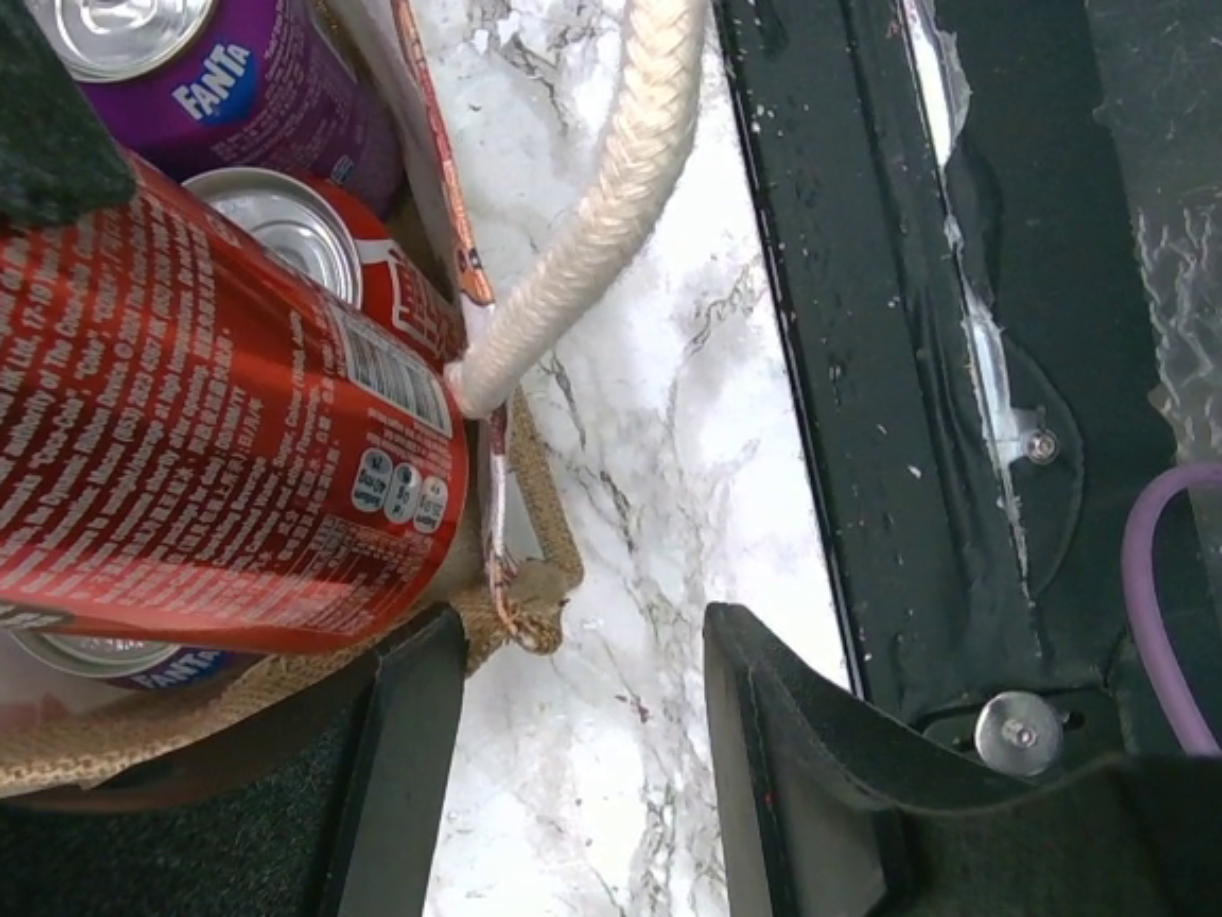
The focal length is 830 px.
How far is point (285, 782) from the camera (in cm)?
7.3
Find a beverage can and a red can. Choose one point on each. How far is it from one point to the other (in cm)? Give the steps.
Beverage can: pixel (204, 85), depth ~ 18.6 cm
Red can: pixel (196, 455), depth ~ 9.3 cm
Offset in the image plane ~ 10.3 cm
Depth offset = 18.6 - 9.3 = 9.3 cm
Distance = sqrt(offset in the image plane**2 + depth offset**2) = sqrt(10.3**2 + 9.3**2) = 13.9 cm
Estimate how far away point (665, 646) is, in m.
0.29
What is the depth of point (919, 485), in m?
0.29
